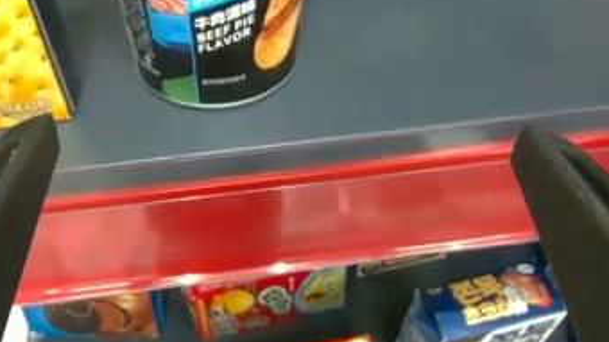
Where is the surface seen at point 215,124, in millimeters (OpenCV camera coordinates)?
(-32, -17, 208)

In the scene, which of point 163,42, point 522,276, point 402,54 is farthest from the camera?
point 522,276

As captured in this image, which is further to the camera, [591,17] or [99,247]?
[591,17]

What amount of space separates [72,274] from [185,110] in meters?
0.071

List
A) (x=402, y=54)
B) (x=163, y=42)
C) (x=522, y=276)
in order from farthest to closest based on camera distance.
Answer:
(x=522, y=276)
(x=402, y=54)
(x=163, y=42)

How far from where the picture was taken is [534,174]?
124mm

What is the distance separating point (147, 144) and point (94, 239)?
0.123 ft

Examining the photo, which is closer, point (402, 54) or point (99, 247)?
point (99, 247)

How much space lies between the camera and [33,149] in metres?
0.109

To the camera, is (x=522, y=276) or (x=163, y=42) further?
(x=522, y=276)

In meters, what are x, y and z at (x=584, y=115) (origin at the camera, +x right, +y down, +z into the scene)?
(0.100, -0.020, 0.224)

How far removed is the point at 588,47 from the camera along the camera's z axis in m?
0.248

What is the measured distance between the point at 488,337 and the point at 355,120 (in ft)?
0.936

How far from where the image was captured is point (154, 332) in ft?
1.787

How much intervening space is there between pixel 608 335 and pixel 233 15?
0.137 metres

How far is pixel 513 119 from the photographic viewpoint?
0.711 ft

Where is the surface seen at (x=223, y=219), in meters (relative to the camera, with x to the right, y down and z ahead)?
(-0.029, 0.017, 0.200)

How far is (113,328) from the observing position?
536 mm

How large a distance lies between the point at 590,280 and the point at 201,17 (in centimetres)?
13.3

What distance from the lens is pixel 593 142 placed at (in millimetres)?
223

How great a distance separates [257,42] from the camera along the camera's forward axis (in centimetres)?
19.8

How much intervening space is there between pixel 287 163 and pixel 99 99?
0.246 ft

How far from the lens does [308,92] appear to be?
22.2 cm
